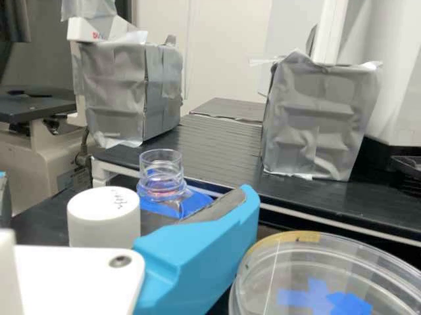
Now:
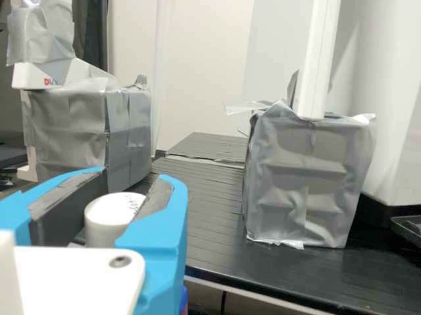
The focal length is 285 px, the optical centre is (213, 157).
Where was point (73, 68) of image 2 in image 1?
[115, 25]
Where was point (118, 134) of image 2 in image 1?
[154, 84]
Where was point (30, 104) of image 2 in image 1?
[80, 55]
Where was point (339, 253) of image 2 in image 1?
[342, 185]
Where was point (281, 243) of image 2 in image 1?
[293, 175]
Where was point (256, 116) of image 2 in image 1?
[276, 65]
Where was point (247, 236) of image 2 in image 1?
[264, 170]
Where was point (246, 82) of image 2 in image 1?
[268, 44]
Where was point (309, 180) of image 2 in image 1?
[320, 121]
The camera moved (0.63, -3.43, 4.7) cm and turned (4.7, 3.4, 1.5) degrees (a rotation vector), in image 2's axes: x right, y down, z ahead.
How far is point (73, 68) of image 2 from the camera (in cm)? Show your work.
Same point in image 1: (115, 25)
Lens distortion: small
Without the rotation = (115, 25) rotated by (-4.7, -3.4, -1.5) degrees = (96, 53)
Disparity in x = 96 - 73 = 23 px
Pixels from centre = 96 - 213 = -117 px
Depth = (focal length × move right - pixels from centre × move ahead) / disparity = (285 × 0.63 - (-117) × 4.7) / 23 = (179.55 - (-549.9)) / 23 = 729.45 / 23 = 31.7 cm
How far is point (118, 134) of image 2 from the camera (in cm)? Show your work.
Same point in image 1: (154, 84)
Lens distortion: small
Without the rotation = (154, 84) rotated by (-4.7, -3.4, -1.5) degrees = (136, 109)
Disparity in y = 109 - 134 = -25 px
Pixels from centre = 109 - 157 = -48 px
Depth = (focal length × move down - pixels from centre × move ahead) / disparity = (285 × (-3.43) - (-48) × 4.7) / (-25) = (-977.55 - (-225.6)) / (-25) = -751.95 / (-25) = 30.1 cm
